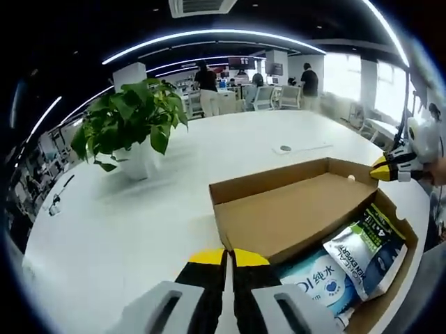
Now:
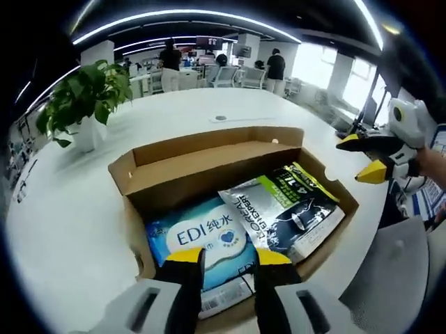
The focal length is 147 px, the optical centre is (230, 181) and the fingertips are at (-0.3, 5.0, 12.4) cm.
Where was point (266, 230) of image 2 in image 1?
[362, 276]
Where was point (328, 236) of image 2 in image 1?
[398, 271]
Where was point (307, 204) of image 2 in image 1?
[386, 246]
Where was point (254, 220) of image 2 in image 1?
[353, 268]
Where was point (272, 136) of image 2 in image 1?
[347, 172]
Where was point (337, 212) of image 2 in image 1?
[403, 249]
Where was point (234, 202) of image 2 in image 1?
[337, 253]
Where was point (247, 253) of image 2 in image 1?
[343, 297]
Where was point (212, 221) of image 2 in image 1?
[317, 274]
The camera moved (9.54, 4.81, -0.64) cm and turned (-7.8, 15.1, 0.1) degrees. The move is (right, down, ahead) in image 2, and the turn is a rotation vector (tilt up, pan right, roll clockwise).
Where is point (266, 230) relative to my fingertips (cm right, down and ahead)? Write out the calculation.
Match in image 1: (362, 276)
Lens distortion: too large to triangulate
Estimated depth ≈ 15.8 cm
Right of the camera ≈ 4.2 cm
Down from the camera ≈ 5.6 cm
Offset = (right, down, depth) - fingertips = (4.2, 5.6, 15.8) - (-0.3, 5.0, 12.4) = (4.5, 0.6, 3.4) cm
If I closed now, would that point be between the fingertips? no
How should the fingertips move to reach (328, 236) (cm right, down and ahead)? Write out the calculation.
Match in image 1: (398, 271)
Lens distortion: too large to triangulate
Estimated depth ≈ 15.7 cm
Right of the camera ≈ 13.4 cm
Down from the camera ≈ 7.6 cm
Offset = (right, down, depth) - fingertips = (13.4, 7.6, 15.7) - (-0.3, 5.0, 12.4) = (13.7, 2.6, 3.3) cm
If I closed now, would that point be between the fingertips? no
